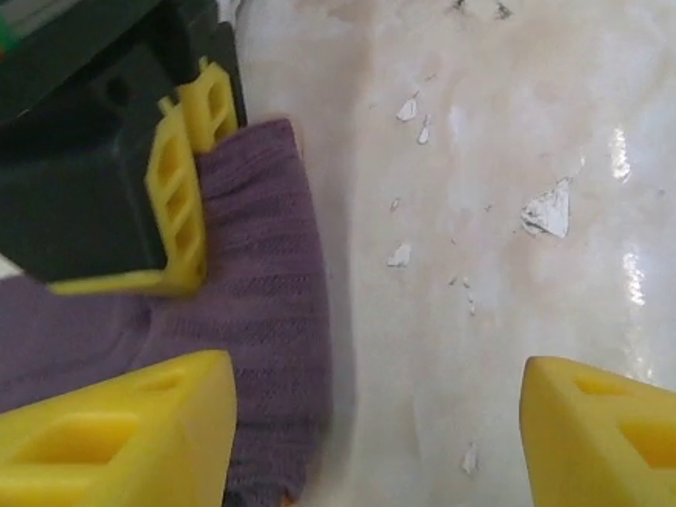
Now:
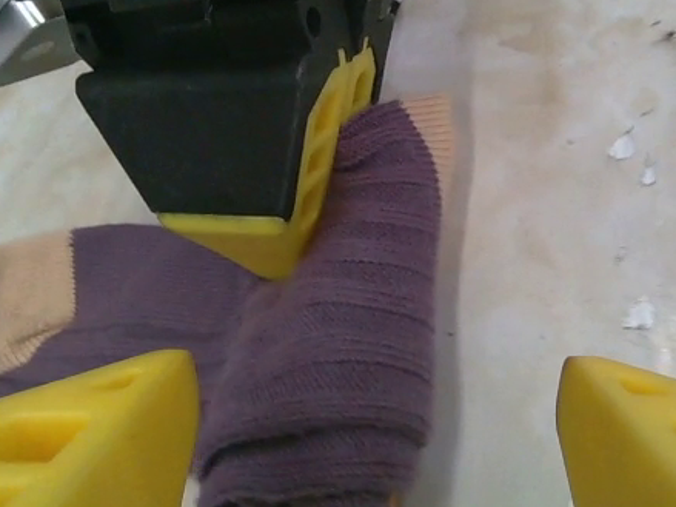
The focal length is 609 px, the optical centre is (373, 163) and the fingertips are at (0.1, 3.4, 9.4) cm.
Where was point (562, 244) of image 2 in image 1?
[354, 197]
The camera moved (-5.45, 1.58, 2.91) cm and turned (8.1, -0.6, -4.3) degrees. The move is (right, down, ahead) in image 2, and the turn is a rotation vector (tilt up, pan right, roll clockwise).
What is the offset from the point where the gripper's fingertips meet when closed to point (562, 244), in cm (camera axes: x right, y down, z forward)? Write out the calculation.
Same point in image 1: (354, 197)
Lens distortion: small
With the camera's turn undone = (354, 197) rotated by (-8.1, 0.6, 4.3) degrees = (354, 283)
Disparity in x = 354 - 562 = -208 px
Pixels from centre = 354 - 373 = -19 px
Depth = (focal length · move right - pixels from centre · move ahead) / disparity = (609 · (-5.45) - (-19) · 2.91) / (-208) = (-3319.05 - (-55.29)) / (-208) = -3263.76 / (-208) = 15.7 cm
Right of the camera = (x - centre x) · depth / focal length = (562 - 373) · 15.7 / 609 = 4.9 cm
Down from the camera = (y - centre y) · depth / focal length = (244 - 163) · 15.7 / 609 = 2.1 cm
Offset = (right, down, depth) - fingertips = (4.9, 2.1, 15.7) - (0.1, 3.4, 9.4) = (4.8, -1.3, 6.3) cm
Would closing now pinch that exact spot? no
